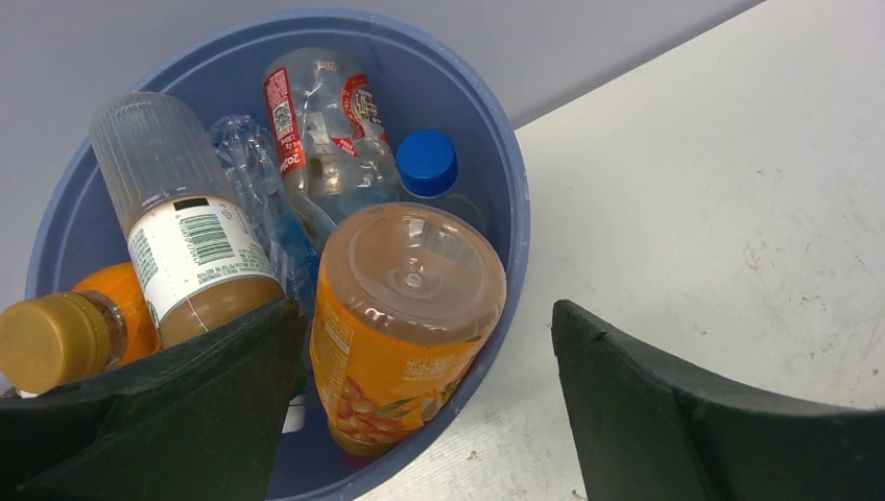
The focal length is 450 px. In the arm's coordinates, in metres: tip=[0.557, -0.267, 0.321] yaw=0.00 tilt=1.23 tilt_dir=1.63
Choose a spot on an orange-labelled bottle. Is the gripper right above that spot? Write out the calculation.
Orange-labelled bottle: pixel (75, 333)
Going straight down, the gripper lands at: (424, 307)
Error right in the image ~ -0.151 m
Error up in the image ~ -0.003 m
Image right, in the arm's axes = (cos(yaw), sin(yaw)) = (cos(0.00), sin(0.00)) = (1.000, 0.000)
Image up, in the arm's axes = (-sin(yaw), cos(yaw)) = (0.000, 1.000)
Move = error right * image right + error up * image up = -0.151 * (1.000, 0.000) + (-0.003) * (0.000, 1.000) = (-0.151, -0.003) m
Goal = tip + move = (0.557, -0.267) + (-0.151, -0.003) = (0.406, -0.270) m
Distance to move = sqrt((-0.151)**2 + (-0.003)**2) = 0.151 m
Lined up (within 0.02 m)? 0.151 >= 0.02, so no
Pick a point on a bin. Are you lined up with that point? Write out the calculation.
Bin: pixel (431, 91)
Going straight down, the gripper lands at: (424, 307)
Error right in the image ~ -0.009 m
Error up in the image ~ 0.126 m
Image right, in the arm's axes = (cos(yaw), sin(yaw)) = (cos(0.00), sin(0.00)) = (1.000, 0.000)
Image up, in the arm's axes = (-sin(yaw), cos(yaw)) = (0.000, 1.000)
Move = error right * image right + error up * image up = -0.009 * (1.000, 0.000) + 0.126 * (0.000, 1.000) = (-0.009, 0.126) m
Goal = tip + move = (0.557, -0.267) + (-0.009, 0.126) = (0.548, -0.141) m
Distance to move = sqrt((-0.009)**2 + 0.126**2) = 0.126 m
Lined up (within 0.02 m)? 0.126 >= 0.02, so no
